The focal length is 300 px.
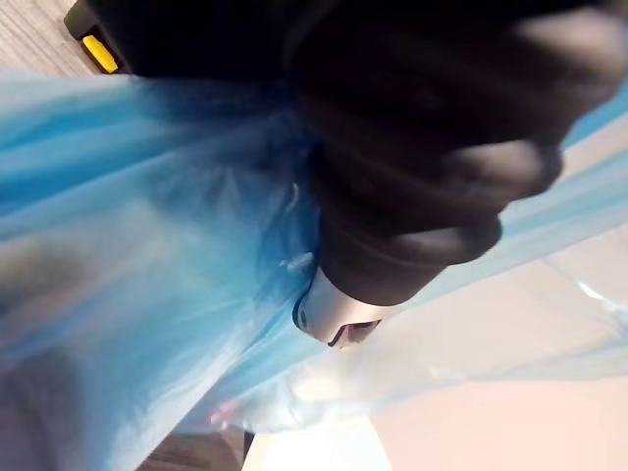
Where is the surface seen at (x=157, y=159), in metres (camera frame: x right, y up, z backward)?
(-0.061, 0.032, -0.111)

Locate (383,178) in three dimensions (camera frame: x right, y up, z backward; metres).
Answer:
(0.015, 0.016, -0.073)

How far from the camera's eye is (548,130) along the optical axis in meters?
0.064

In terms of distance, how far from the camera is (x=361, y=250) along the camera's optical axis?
0.094 meters

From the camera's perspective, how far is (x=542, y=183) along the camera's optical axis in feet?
0.241

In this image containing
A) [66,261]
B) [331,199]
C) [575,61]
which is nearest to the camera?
[575,61]

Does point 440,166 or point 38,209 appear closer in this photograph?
point 440,166

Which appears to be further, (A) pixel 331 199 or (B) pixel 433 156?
(A) pixel 331 199

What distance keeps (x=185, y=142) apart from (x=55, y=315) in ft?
0.259

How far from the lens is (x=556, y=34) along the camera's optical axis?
0.221ft

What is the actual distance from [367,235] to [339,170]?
0.84 inches

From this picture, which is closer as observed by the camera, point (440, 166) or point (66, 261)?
point (440, 166)

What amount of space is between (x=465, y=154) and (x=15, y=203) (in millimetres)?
177

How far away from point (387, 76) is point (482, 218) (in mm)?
46

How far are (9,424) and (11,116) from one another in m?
0.092

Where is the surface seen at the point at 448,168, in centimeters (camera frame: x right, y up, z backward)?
(2.9, 1.7, -6.6)

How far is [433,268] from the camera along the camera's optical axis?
9.6 cm

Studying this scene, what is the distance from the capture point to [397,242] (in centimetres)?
8.6

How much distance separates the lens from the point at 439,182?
6.9 centimetres

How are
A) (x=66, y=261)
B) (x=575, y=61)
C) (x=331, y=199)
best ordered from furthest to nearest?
(x=66, y=261)
(x=331, y=199)
(x=575, y=61)

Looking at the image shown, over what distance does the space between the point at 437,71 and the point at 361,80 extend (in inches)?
0.68

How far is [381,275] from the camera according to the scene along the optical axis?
0.334ft

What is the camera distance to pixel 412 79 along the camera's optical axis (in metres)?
0.062
